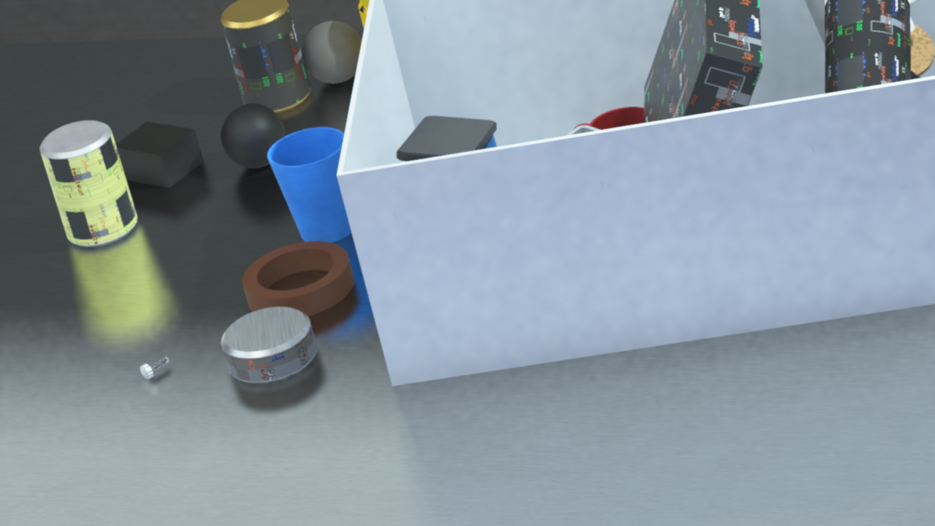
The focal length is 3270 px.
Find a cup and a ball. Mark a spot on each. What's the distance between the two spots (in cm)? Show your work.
Cup: at (312, 182), depth ≈ 317.1 cm
Ball: at (331, 52), depth ≈ 348.0 cm
Gap across the image ≈ 14.6 cm
Depth gap = 348.0 − 317.1 = 30.9 cm
Distance = √(gap across the image² + depth gap²) = √(14.6² + 30.9²) = 34.2 cm
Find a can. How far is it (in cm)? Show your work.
Location: (269, 345)
Opposite edges: (225, 357), (312, 332)
Apparent size = √((312 − 225)² + (357 − 332)²) = 91 px
Actual size ≈ 8.4 cm
Distance = focal length × actual size / apparent size = 3270 × 8.4 / 91 = 301.8 cm
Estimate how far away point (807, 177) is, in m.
2.824
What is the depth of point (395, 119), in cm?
316.4
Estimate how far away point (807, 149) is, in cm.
281.0
